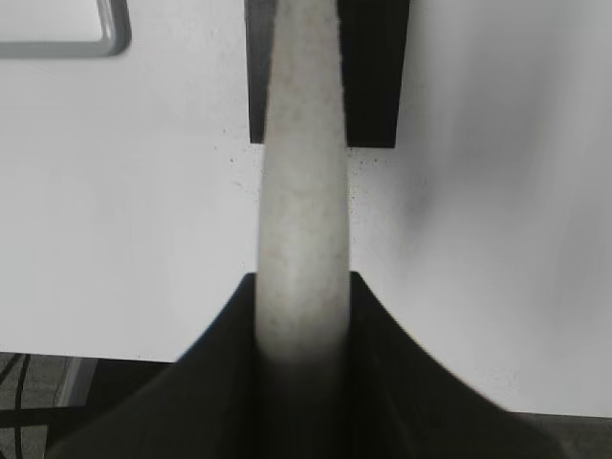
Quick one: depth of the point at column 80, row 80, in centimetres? 24.6
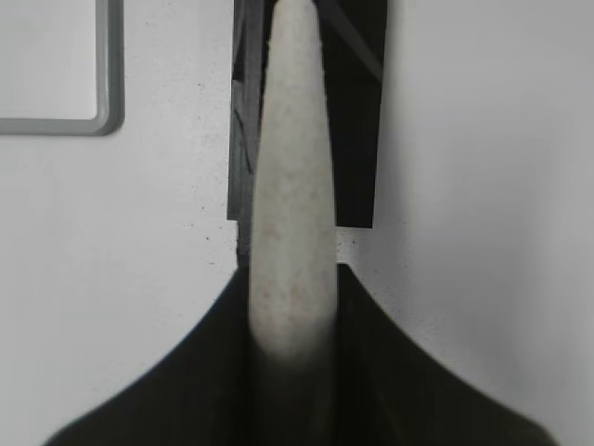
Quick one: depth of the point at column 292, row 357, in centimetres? 8.5
